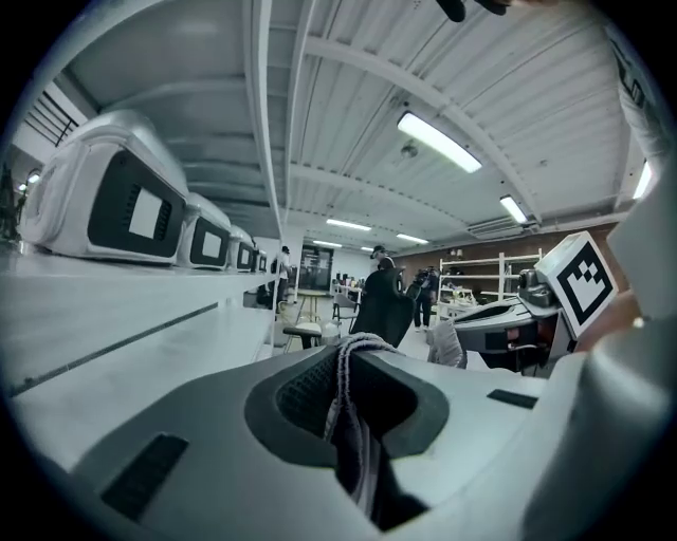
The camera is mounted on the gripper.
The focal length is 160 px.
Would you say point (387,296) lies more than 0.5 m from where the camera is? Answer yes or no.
yes

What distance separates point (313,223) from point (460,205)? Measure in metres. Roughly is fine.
3.83 m

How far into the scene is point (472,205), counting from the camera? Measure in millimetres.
2754 mm

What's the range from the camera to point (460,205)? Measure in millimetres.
2890 mm

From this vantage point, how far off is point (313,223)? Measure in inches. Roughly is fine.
181 in

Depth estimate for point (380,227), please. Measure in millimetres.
4609 mm

